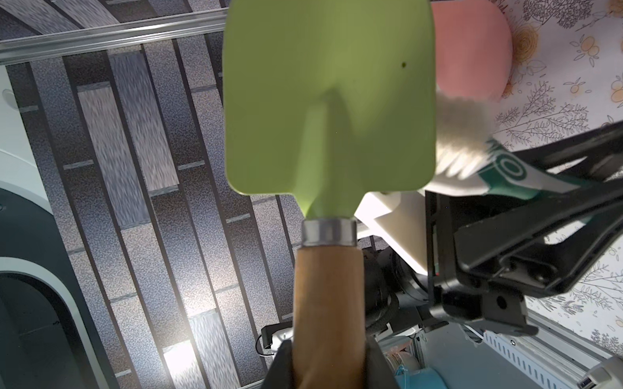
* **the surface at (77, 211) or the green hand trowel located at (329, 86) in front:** green hand trowel located at (329, 86)
